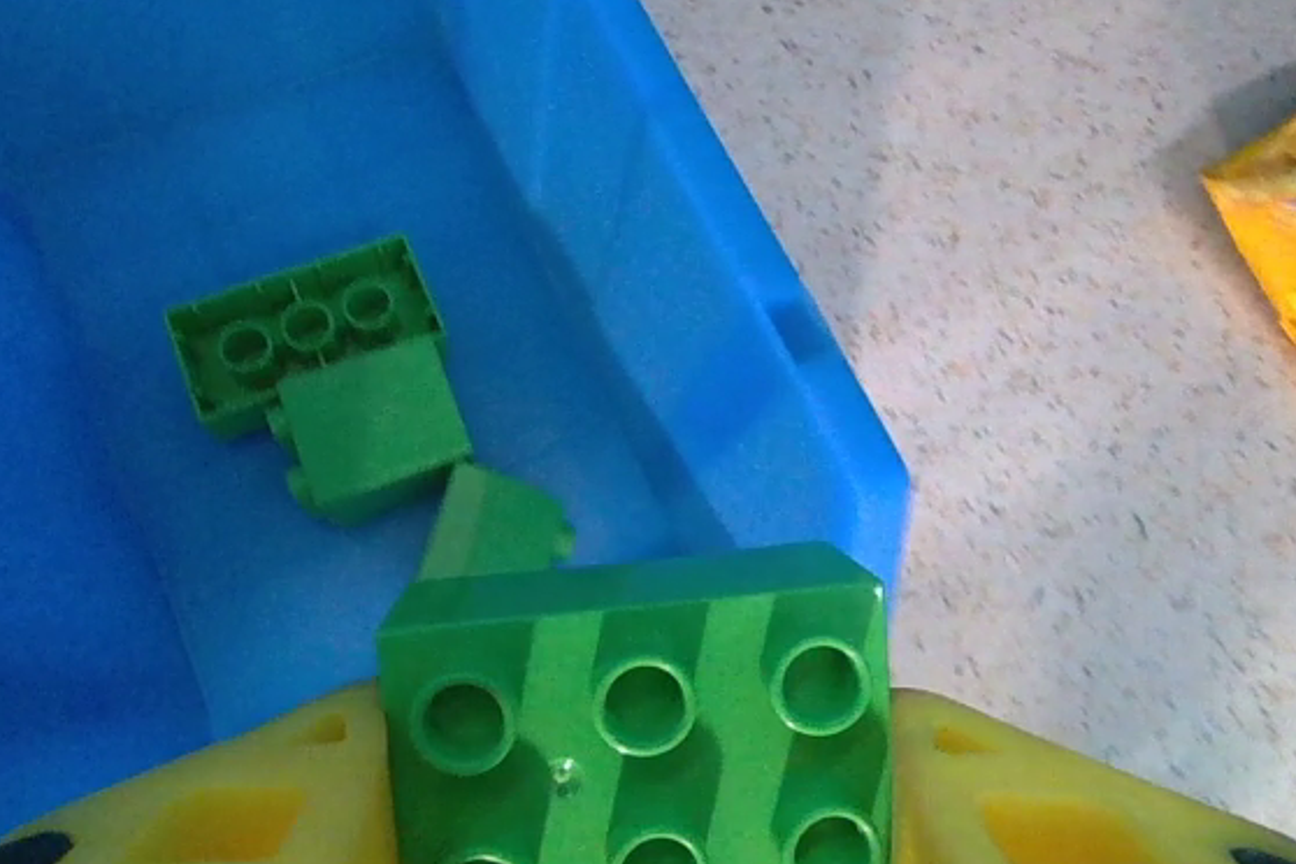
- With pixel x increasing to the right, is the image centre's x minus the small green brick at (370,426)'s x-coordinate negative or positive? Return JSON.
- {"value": "positive"}
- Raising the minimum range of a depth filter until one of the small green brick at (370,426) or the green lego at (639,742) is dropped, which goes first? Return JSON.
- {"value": "the green lego"}
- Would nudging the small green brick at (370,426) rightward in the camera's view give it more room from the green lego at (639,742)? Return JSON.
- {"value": "no"}
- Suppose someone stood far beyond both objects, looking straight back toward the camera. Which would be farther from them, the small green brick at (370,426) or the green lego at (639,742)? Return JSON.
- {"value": "the green lego"}
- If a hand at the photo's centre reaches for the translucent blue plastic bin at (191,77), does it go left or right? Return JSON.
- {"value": "left"}
